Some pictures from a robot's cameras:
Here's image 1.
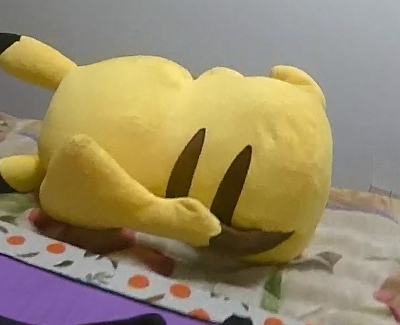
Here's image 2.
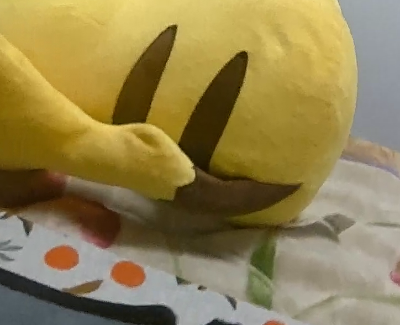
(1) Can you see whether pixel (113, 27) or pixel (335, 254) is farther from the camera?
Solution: pixel (335, 254)
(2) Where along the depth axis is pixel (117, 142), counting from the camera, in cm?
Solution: 26
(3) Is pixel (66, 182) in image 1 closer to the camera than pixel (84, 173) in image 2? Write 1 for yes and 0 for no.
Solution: 0
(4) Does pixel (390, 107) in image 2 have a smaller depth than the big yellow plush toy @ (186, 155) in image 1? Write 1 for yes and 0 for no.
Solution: 0
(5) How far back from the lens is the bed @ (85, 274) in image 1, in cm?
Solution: 38
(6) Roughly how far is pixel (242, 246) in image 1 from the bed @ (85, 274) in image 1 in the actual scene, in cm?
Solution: 17
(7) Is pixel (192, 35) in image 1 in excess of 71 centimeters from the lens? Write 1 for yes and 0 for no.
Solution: 1
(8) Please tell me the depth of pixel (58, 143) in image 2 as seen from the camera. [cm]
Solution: 26
